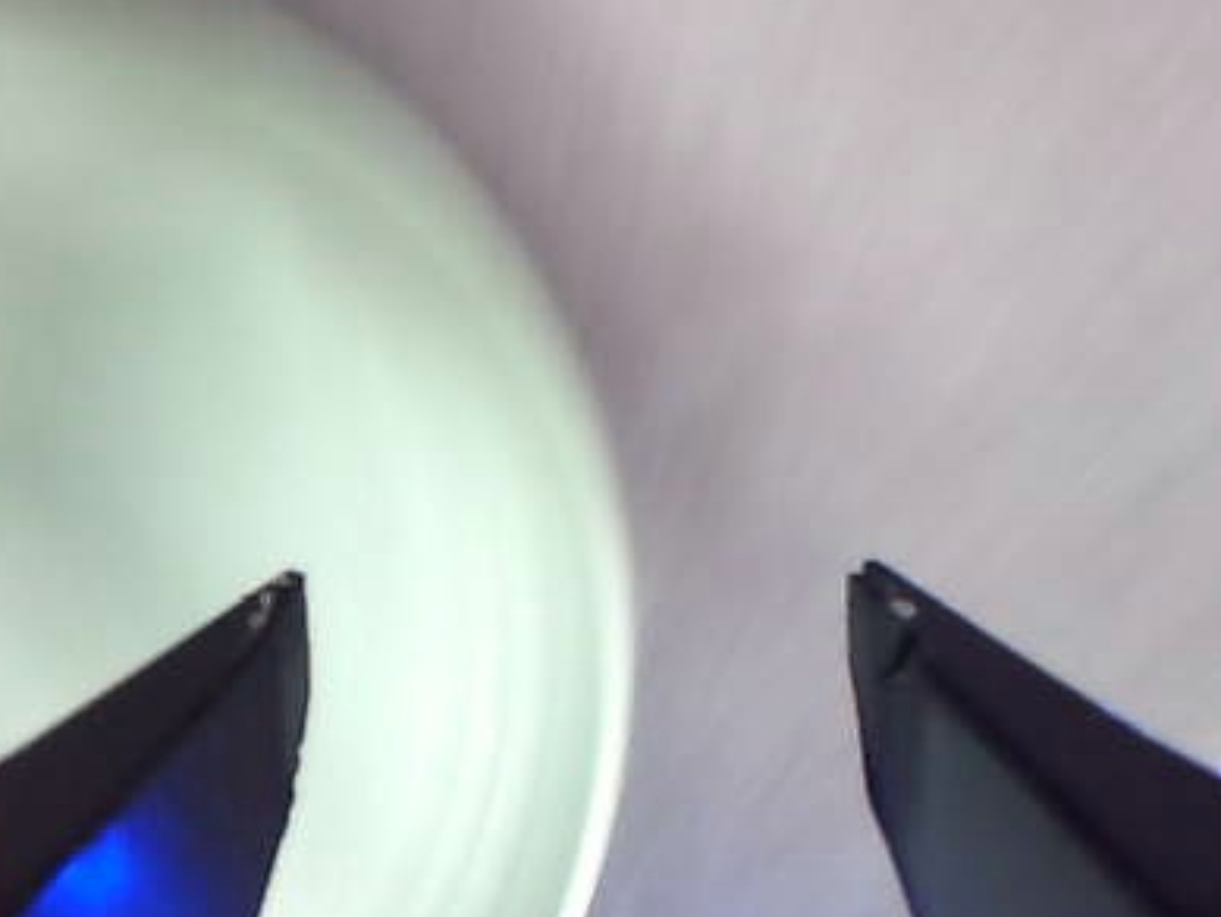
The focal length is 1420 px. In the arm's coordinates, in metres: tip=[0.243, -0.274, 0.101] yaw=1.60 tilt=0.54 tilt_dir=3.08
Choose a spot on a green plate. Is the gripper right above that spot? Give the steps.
Green plate: pixel (17, 303)
Going straight down, the gripper lands at: (554, 605)
Offset right in the picture ≈ -0.085 m
Offset up in the picture ≈ 0.048 m
Picture right, in the arm's axes = (cos(yaw), sin(yaw)) = (cos(1.60), sin(1.60)) = (-0.029, 1.000)
Picture up, in the arm's axes = (-sin(yaw), cos(yaw)) = (-1.000, -0.029)
Move = offset right · picture right + offset up · picture up = -0.085 · (-0.029, 1.000) + 0.048 · (-1.000, -0.029) = (-0.046, -0.086) m
Goal = tip + move = (0.243, -0.274) + (-0.046, -0.086) = (0.197, -0.360) m
Distance to move = √((-0.046)² + (-0.086)²) = 0.098 m
Lined up (within 0.02 m)? 0.098 ≥ 0.02, so no
